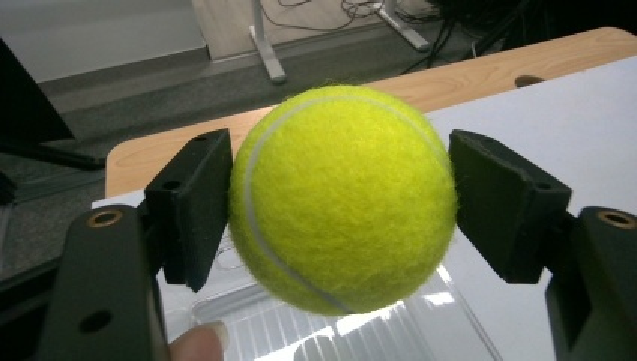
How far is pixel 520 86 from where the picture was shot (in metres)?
0.450

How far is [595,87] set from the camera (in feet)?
1.356

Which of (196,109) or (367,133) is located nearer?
(367,133)

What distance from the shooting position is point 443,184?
0.095m

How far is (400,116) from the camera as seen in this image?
9.5cm

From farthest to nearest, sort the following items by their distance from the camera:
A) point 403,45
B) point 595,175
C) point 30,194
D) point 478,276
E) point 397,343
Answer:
1. point 403,45
2. point 30,194
3. point 595,175
4. point 478,276
5. point 397,343

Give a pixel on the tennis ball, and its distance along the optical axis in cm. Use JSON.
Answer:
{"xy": [341, 199], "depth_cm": 8.3}

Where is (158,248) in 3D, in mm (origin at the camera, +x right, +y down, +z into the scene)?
(-38, 16, 77)

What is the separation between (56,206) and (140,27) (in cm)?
87.9

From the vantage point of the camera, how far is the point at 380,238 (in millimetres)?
85

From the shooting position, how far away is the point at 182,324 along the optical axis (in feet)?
0.765

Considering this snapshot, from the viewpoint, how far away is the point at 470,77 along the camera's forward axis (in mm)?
461

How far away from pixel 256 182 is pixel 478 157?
6.3 cm

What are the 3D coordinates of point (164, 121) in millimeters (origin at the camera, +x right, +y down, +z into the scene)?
(-632, -244, 1343)

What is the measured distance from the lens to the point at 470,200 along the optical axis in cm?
9.6

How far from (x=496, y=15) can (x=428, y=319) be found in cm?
193.1

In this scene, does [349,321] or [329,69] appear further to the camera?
[329,69]

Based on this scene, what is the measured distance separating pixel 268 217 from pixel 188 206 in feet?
0.071
